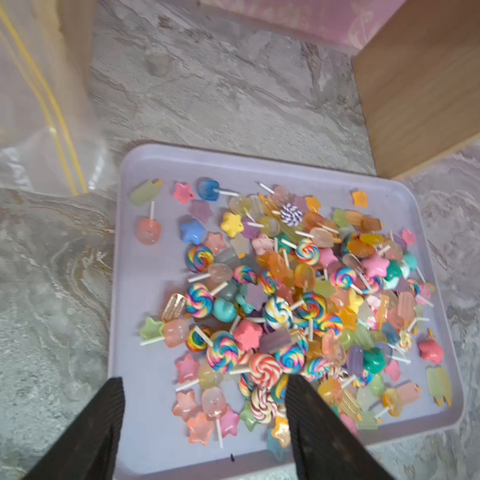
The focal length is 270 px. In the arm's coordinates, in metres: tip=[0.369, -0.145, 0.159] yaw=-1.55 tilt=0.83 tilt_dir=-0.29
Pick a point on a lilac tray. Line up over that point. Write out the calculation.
Lilac tray: at (157, 454)
Going straight down, the gripper lands at: (152, 353)
Error right in the image ≈ 0.009 m
Error up in the image ≈ -0.066 m
Image right, in the arm's axes = (cos(yaw), sin(yaw)) = (cos(-1.55), sin(-1.55)) = (0.021, -1.000)
Image up, in the arm's axes = (-sin(yaw), cos(yaw)) = (1.000, 0.021)
Move = error right × image right + error up × image up = 0.009 × (0.021, -1.000) + (-0.066) × (1.000, 0.021) = (-0.066, -0.010) m
New position = tip + move = (0.369, -0.145) + (-0.066, -0.010) = (0.303, -0.155) m
Distance to move = √((-0.066)² + (-0.010)²) = 0.067 m
Lined up already (within 0.02 m)? 0.067 ≥ 0.02, so no
